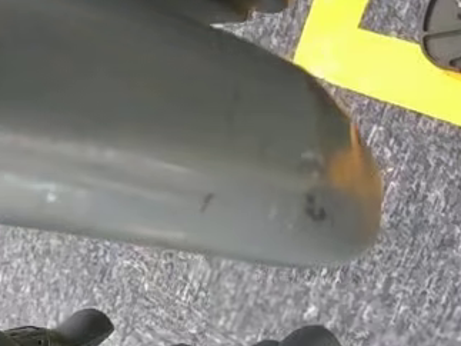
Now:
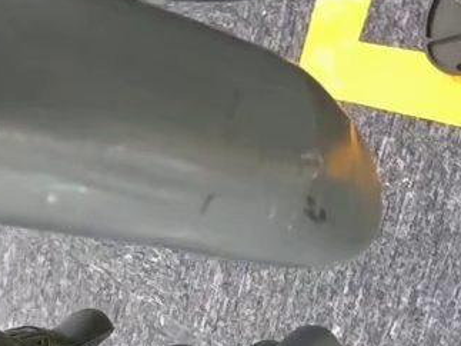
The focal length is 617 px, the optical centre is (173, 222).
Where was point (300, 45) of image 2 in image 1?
[300, 26]
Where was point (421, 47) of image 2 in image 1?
[417, 40]
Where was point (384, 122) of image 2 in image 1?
[375, 111]
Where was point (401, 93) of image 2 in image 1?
[394, 83]
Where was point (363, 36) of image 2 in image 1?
[362, 23]
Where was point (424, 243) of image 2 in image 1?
[403, 233]
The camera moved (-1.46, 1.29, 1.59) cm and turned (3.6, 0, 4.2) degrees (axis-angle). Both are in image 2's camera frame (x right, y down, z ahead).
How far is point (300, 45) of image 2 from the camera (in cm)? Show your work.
Match in image 1: (300, 26)
Lens distortion: small
Without the rotation = (300, 26) rotated by (-3.6, 0, -4.2) degrees = (285, 59)
Disparity in x = 285 - 300 = -15 px
Pixels from centre = 285 - 173 = 112 px
Depth = (focal length * move right - pixels from centre * move ahead) / disparity = (617 * (-1.46) - 112 * 1.59) / (-15) = (-900.82 - 178.08) / (-15) = -1078.9 / (-15) = 71.9 cm
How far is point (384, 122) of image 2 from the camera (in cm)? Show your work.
Match in image 1: (375, 111)
Lens distortion: small
Without the rotation = (375, 111) rotated by (-3.6, 0, -4.2) degrees = (366, 136)
Disparity in x = 366 - 384 = -18 px
Pixels from centre = 366 - 173 = 193 px
Depth = (focal length * move right - pixels from centre * move ahead) / disparity = (617 * (-1.46) - 193 * 1.59) / (-18) = (-900.82 - 306.87) / (-18) = -1207.69 / (-18) = 67.1 cm
